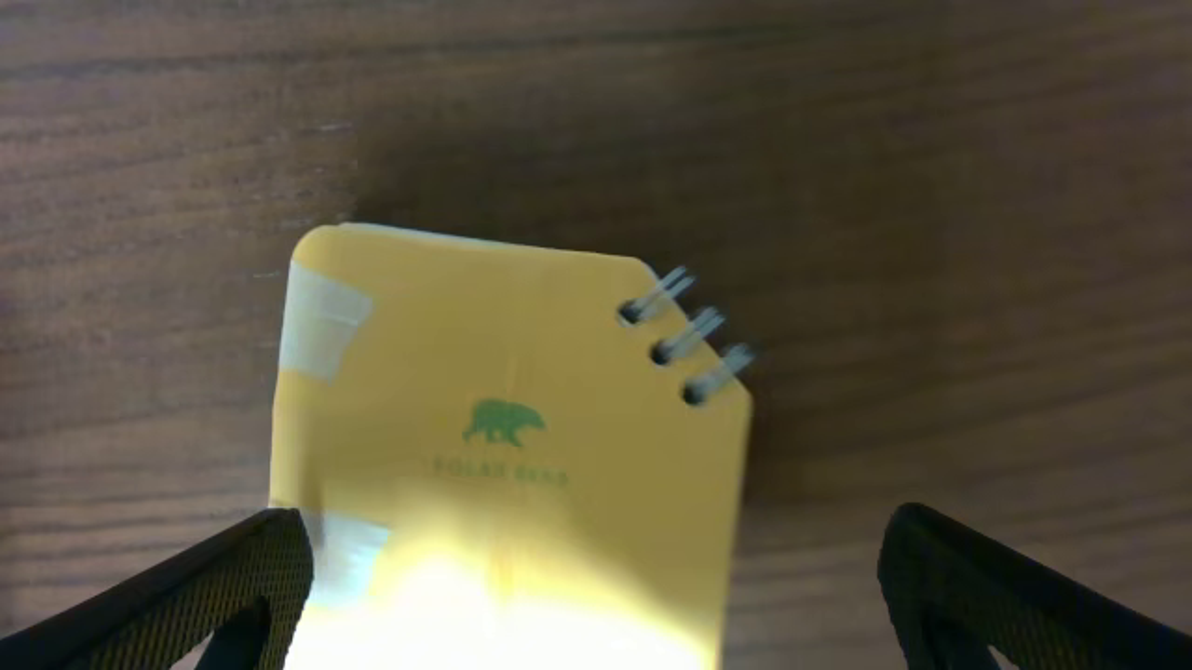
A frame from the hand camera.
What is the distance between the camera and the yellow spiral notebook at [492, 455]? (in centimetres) 9.6cm, roughly.
